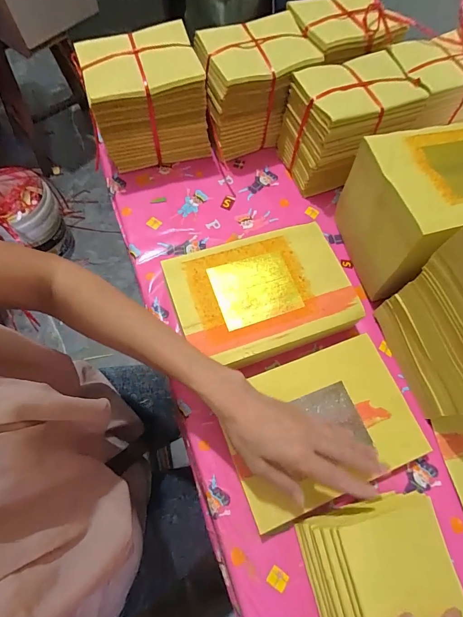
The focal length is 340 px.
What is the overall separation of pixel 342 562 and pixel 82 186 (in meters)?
1.598

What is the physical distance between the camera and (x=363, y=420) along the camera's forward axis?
1.358 ft

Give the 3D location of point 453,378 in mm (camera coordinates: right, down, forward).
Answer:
(249, 79, 375)

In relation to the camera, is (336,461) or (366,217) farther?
(366,217)

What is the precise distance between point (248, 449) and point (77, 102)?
1.743 m

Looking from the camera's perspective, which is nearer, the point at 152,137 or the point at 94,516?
the point at 94,516

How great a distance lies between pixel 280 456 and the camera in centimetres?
31.5

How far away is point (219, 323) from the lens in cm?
42.8

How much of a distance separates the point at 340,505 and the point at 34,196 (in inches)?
52.67

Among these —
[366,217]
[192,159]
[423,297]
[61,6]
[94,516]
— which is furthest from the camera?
[61,6]

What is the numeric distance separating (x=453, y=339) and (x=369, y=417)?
133mm

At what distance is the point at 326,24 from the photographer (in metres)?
0.520

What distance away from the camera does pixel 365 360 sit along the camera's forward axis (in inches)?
17.45

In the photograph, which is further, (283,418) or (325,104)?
(325,104)

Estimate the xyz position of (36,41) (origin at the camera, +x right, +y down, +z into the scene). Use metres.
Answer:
(-0.651, -0.892, 1.158)

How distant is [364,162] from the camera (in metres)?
0.431

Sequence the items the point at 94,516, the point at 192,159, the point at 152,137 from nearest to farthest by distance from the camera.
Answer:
the point at 94,516 < the point at 152,137 < the point at 192,159

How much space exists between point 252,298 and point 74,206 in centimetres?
132.1

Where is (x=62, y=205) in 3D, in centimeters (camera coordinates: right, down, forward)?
(-70.9, -43.3, 144.1)

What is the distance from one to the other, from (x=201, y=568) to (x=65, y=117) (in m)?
1.830

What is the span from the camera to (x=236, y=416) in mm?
325

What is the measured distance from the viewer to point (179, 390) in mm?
435

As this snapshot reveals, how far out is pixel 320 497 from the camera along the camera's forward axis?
0.378 m
